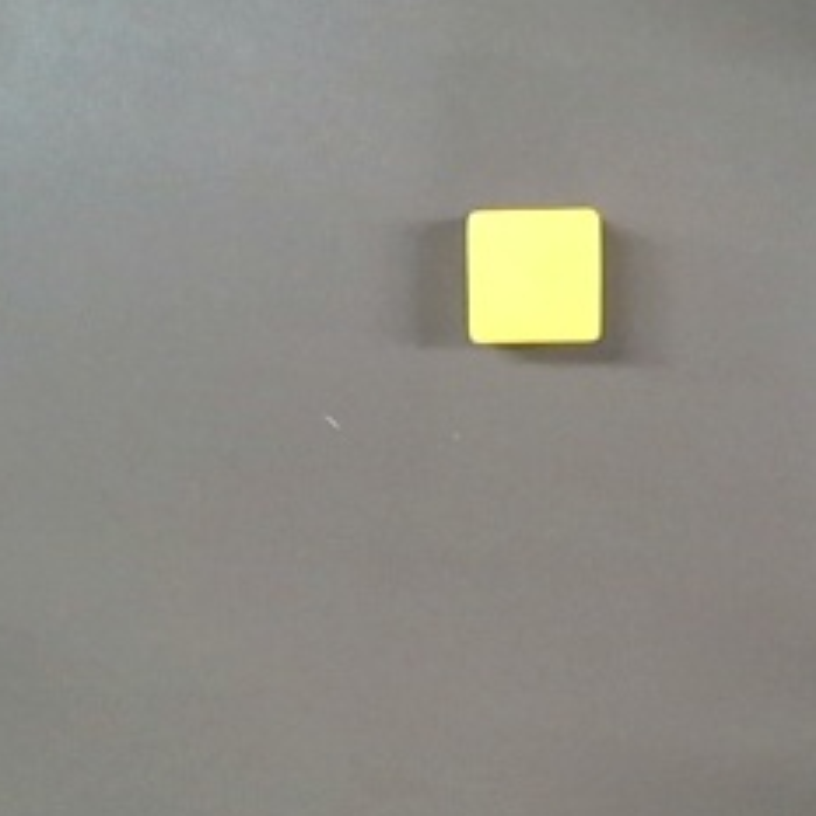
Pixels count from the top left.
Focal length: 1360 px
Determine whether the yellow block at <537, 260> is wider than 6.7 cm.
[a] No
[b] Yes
[a] No
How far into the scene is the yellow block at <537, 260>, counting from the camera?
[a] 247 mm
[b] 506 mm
[b] 506 mm
